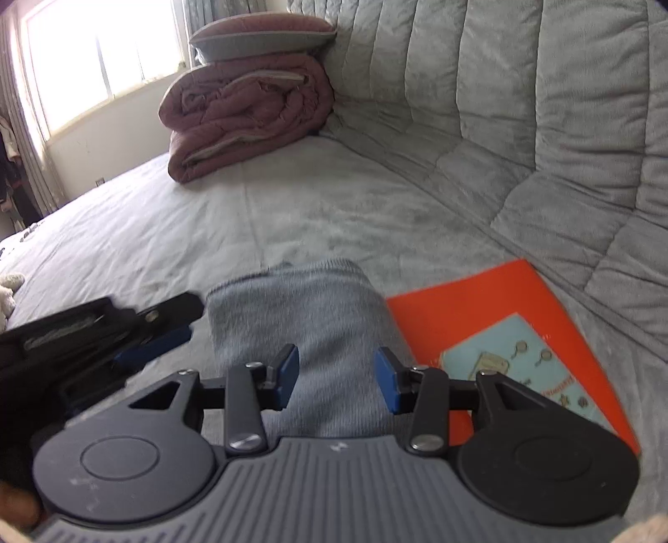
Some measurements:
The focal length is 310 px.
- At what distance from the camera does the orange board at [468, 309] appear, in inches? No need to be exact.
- 11 in.
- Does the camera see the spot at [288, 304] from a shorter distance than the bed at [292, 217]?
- Yes.
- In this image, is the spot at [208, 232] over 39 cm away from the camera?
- Yes.
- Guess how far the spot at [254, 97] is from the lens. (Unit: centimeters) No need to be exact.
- I'd estimate 75 cm.
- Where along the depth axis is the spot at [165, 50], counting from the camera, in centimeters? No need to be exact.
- About 172 cm from the camera.
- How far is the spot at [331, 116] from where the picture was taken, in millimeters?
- About 833 mm.
